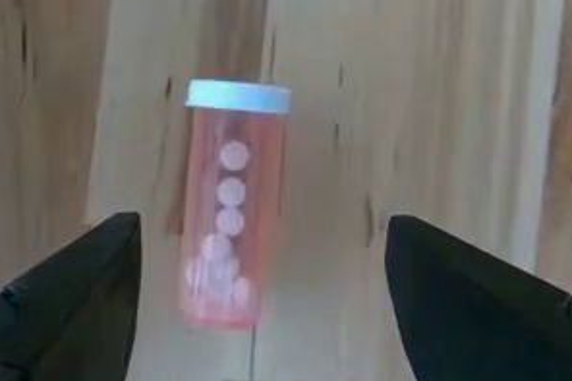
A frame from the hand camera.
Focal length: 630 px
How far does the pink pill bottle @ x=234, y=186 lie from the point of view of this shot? 0.178 m
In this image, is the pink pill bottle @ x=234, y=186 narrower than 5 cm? Yes
